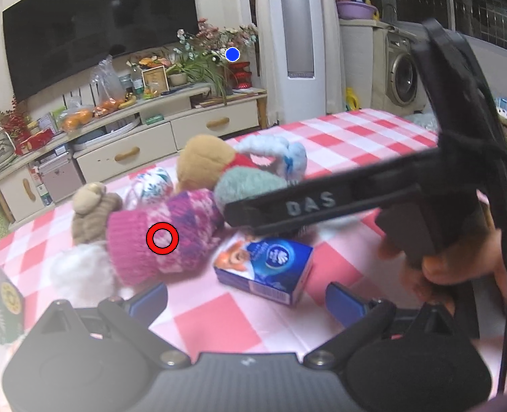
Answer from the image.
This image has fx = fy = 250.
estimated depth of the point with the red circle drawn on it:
8 in
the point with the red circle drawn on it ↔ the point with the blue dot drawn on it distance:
58 in
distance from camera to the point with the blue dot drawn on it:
52 in
